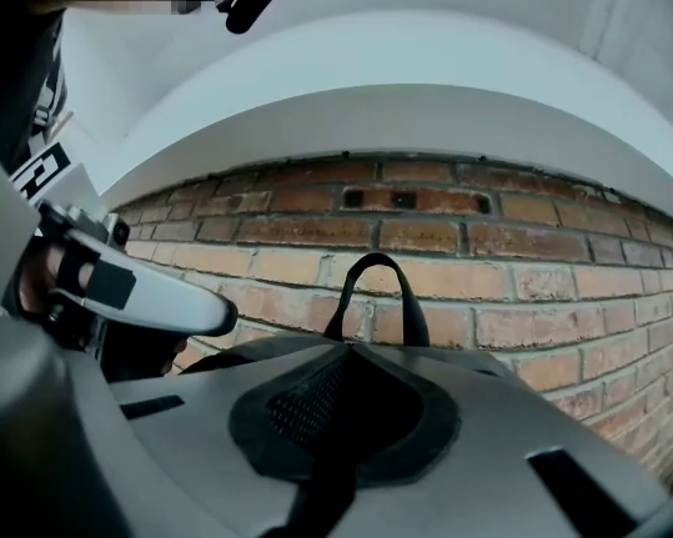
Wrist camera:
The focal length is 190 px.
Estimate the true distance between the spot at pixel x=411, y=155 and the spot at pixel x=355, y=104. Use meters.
Straight line: 0.142 m.
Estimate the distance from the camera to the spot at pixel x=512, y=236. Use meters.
0.195 m.
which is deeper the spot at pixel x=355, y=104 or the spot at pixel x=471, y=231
The spot at pixel x=471, y=231 is farther.
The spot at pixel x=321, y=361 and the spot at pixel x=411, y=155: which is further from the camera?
The more distant is the spot at pixel x=411, y=155.
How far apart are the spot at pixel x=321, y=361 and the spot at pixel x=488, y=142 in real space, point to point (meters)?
Looks like 0.308 m.
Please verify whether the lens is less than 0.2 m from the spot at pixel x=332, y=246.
nope
